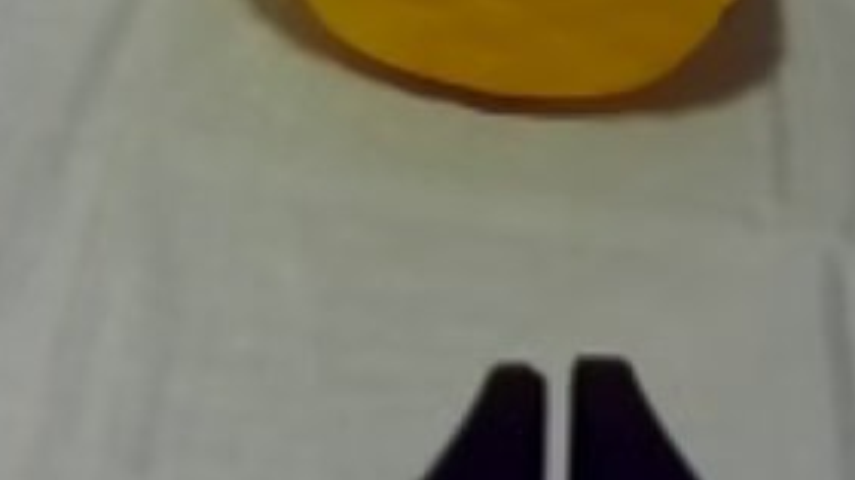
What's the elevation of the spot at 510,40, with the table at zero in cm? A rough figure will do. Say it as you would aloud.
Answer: Three centimetres
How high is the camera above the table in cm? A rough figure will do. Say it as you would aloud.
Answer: Twenty-six centimetres
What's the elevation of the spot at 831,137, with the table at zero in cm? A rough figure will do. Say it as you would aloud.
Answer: Zero centimetres
